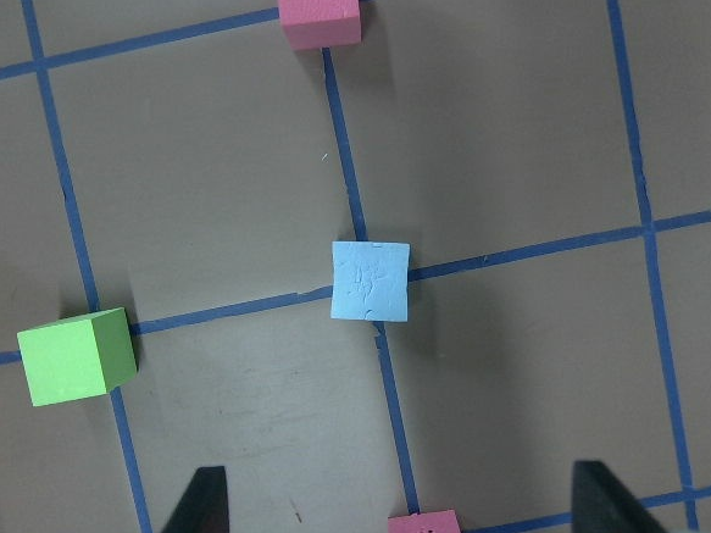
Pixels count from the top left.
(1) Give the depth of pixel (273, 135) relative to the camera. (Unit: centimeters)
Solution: 48.1 centimeters
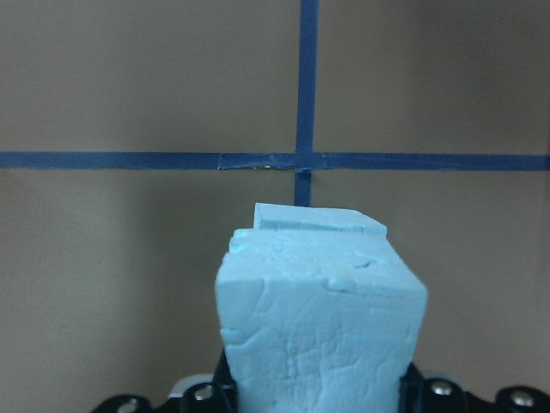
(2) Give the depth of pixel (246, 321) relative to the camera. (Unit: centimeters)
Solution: 11.5 centimeters
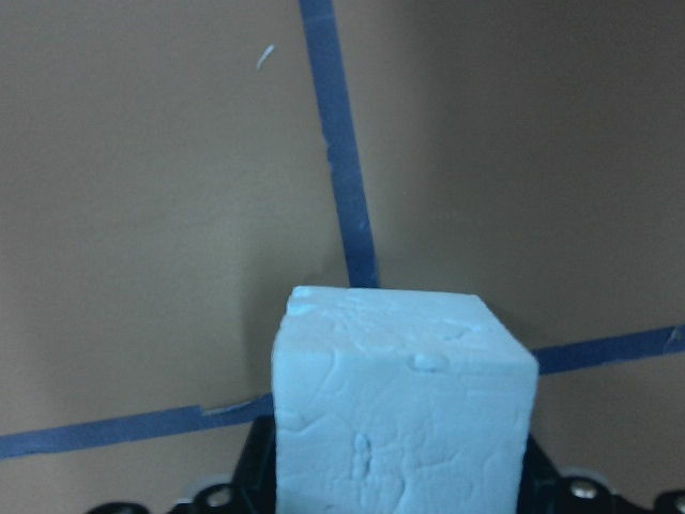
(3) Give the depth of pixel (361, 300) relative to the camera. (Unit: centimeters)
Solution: 14.9 centimeters
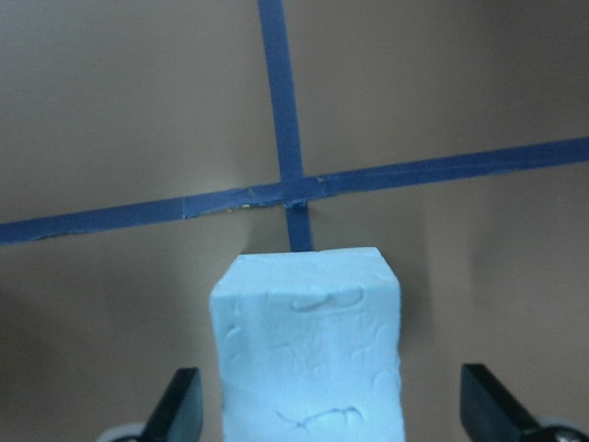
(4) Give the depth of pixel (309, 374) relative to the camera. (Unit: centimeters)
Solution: 13.4 centimeters
